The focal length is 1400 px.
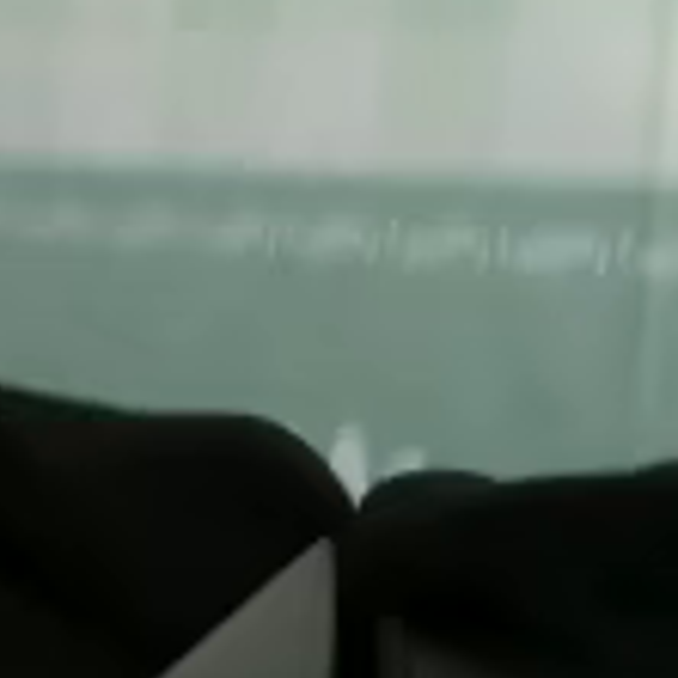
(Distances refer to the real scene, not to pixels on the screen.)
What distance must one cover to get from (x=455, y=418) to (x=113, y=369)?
0.122 m

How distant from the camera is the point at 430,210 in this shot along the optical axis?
1.346 ft

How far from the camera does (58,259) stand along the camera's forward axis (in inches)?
18.57

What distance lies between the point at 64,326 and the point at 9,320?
23 mm

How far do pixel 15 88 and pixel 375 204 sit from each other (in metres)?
0.146

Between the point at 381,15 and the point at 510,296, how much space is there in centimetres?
9.5

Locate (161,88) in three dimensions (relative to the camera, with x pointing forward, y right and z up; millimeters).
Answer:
(455, -58, 82)

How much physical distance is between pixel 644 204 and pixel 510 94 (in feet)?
0.170

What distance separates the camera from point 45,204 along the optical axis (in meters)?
0.475

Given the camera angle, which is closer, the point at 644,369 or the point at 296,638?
the point at 296,638

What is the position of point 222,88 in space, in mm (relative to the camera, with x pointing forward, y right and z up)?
(444, -37, 80)

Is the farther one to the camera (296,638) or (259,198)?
(259,198)

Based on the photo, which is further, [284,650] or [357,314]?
[357,314]

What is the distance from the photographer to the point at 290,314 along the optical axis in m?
0.430

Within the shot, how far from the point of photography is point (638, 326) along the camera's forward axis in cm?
37.9

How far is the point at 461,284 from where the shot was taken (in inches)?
15.94

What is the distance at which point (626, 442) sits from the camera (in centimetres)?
38.0

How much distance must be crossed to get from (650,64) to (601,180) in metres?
0.034

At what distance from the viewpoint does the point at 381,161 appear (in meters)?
0.418

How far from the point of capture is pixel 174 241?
0.451m

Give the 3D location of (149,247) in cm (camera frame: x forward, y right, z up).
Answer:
(45.5, -6.2, 3.0)
